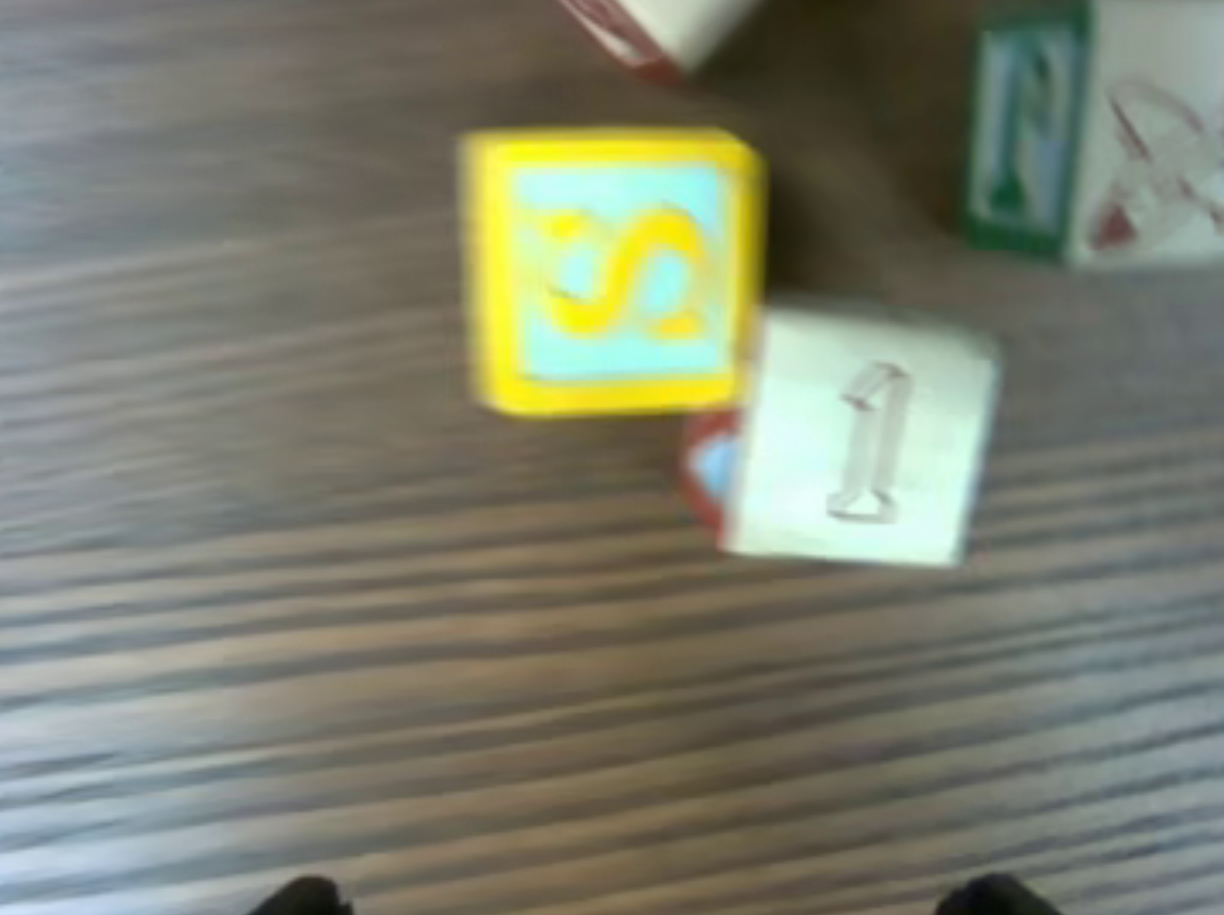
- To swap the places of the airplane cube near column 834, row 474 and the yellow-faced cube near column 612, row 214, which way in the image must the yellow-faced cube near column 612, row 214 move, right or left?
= right
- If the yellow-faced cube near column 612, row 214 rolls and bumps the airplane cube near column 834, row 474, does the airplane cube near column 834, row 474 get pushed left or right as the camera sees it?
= right
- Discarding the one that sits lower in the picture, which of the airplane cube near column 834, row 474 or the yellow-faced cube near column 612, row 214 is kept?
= the yellow-faced cube
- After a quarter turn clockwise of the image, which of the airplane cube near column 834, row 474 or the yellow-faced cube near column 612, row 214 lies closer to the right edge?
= the yellow-faced cube
